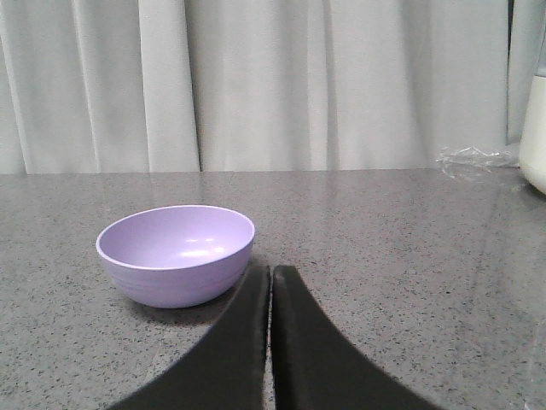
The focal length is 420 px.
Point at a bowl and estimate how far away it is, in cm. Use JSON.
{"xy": [169, 256], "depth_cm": 41.1}
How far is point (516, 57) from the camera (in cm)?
70.4
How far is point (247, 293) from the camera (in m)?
0.098
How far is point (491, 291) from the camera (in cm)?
37.7
